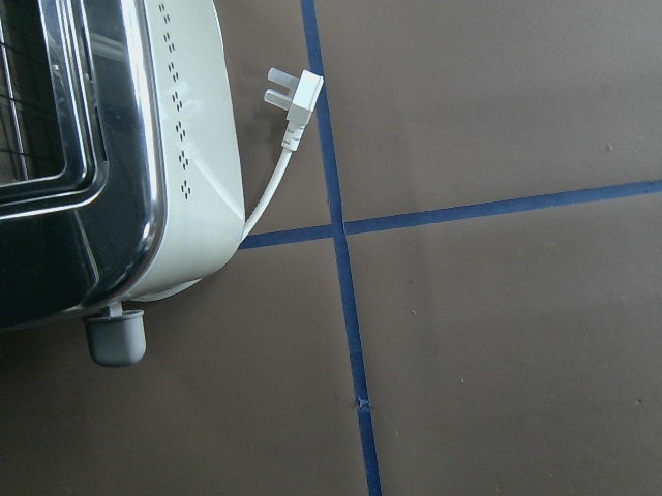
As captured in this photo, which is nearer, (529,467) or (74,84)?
(74,84)

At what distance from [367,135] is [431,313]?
14.3 centimetres

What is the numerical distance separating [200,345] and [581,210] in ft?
1.00

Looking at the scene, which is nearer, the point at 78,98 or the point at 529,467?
the point at 78,98

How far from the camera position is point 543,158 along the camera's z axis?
35.8cm

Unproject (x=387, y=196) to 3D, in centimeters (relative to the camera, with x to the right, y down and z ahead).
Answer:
(4.2, -4.1, 36.2)

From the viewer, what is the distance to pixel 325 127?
1.189 ft

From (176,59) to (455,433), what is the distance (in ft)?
1.04

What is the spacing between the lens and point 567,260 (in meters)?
0.36

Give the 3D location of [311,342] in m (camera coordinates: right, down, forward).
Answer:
(-0.015, 0.070, 0.367)

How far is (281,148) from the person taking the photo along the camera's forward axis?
1.191 ft

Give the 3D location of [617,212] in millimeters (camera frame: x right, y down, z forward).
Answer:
(213, -29, 358)

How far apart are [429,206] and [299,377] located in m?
0.16

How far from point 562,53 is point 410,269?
19.6 centimetres

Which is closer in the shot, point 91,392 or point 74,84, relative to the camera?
point 74,84

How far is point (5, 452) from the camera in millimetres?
375

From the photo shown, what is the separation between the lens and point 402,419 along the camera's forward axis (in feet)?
1.20

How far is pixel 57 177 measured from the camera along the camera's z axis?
0.18 metres

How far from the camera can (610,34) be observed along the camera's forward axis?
0.35 m

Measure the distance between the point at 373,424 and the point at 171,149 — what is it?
0.26m

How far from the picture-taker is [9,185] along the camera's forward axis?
0.18 metres
